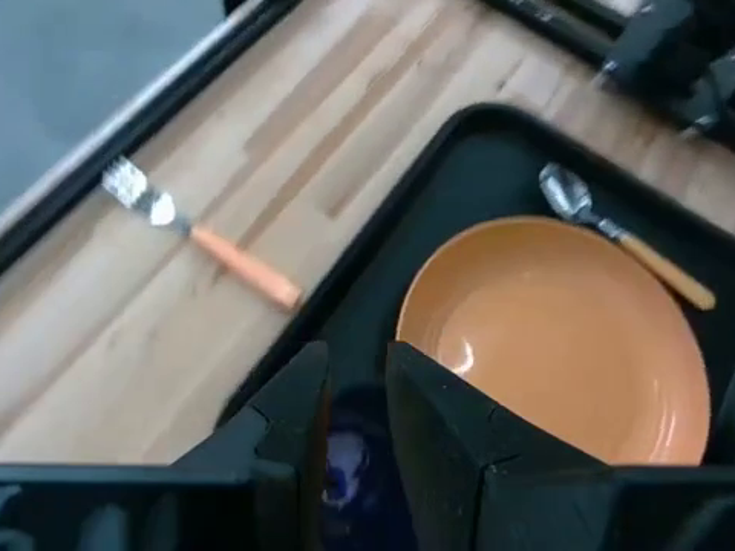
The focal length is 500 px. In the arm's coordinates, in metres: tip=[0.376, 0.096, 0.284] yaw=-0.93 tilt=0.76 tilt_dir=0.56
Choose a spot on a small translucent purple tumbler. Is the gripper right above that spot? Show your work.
Small translucent purple tumbler: at (346, 461)
Where the gripper would land: (302, 456)
Offset right in the picture: about 0.034 m
Offset up in the picture: about -0.003 m
Picture right, in the arm's axes = (cos(yaw), sin(yaw)) = (cos(-0.93), sin(-0.93)) = (0.598, -0.802)
Picture up, in the arm's axes = (-sin(yaw), cos(yaw)) = (0.802, 0.598)
Move = offset right * picture right + offset up * picture up = 0.034 * (0.598, -0.802) + (-0.003) * (0.802, 0.598) = (0.018, -0.029) m
New position = tip + move = (0.376, 0.096) + (0.018, -0.029) = (0.394, 0.067) m
Length of the move = sqrt(0.018^2 + (-0.029)^2) = 0.034 m
Lined up (within 0.02 m)? 0.034 >= 0.02, so no
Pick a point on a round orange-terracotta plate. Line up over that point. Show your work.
Round orange-terracotta plate: at (553, 340)
Where the gripper would land: (302, 456)
Offset right in the picture: about 0.214 m
Offset up in the picture: about 0.095 m
Picture right, in the arm's axes = (cos(yaw), sin(yaw)) = (cos(-0.93), sin(-0.93)) = (0.598, -0.802)
Picture up, in the arm's axes = (-sin(yaw), cos(yaw)) = (0.802, 0.598)
Move = offset right * picture right + offset up * picture up = 0.214 * (0.598, -0.802) + 0.095 * (0.802, 0.598) = (0.204, -0.115) m
New position = tip + move = (0.376, 0.096) + (0.204, -0.115) = (0.580, -0.019) m
Length of the move = sqrt(0.204^2 + (-0.115)^2) = 0.234 m
Already lined up (within 0.02 m)? 0.234 >= 0.02, so no
